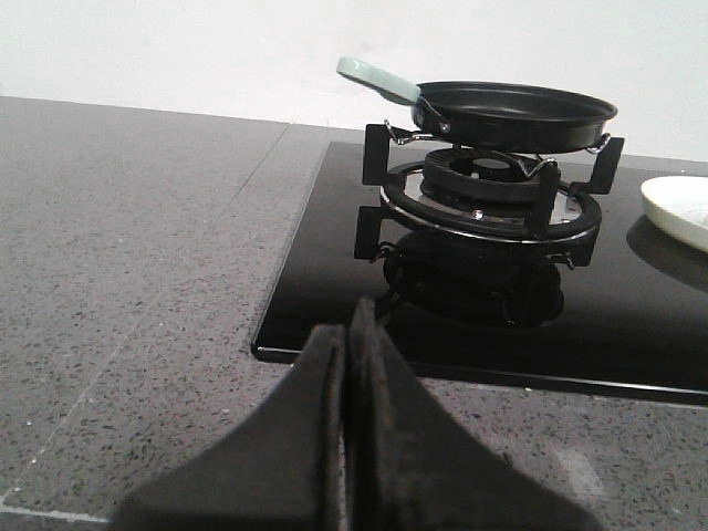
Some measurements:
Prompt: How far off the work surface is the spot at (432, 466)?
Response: 0.103 m

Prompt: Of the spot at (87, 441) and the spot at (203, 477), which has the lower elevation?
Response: The spot at (87, 441)

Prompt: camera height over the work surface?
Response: 0.154 m

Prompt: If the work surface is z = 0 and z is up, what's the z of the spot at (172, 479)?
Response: 0.104 m

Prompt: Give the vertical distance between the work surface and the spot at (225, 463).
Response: 0.102 m

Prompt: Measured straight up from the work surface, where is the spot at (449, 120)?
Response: 0.080 m

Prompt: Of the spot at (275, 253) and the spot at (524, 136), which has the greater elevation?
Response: The spot at (524, 136)

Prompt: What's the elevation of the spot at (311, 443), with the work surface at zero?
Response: 0.101 m

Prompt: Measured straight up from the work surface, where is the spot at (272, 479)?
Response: 0.104 m

